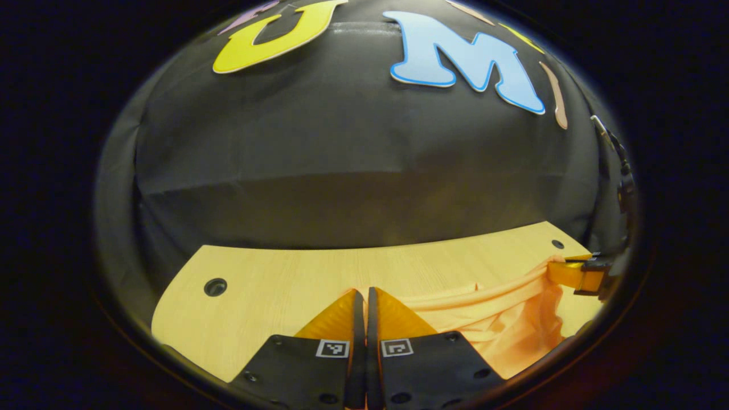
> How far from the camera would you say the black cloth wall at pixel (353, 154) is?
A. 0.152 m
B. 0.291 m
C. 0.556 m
B.
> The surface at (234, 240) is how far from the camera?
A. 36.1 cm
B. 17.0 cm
A.
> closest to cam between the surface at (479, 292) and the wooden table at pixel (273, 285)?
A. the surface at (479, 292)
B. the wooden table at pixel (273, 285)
A.
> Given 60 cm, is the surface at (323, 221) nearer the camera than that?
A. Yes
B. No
A.
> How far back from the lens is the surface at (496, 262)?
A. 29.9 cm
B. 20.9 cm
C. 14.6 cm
A.
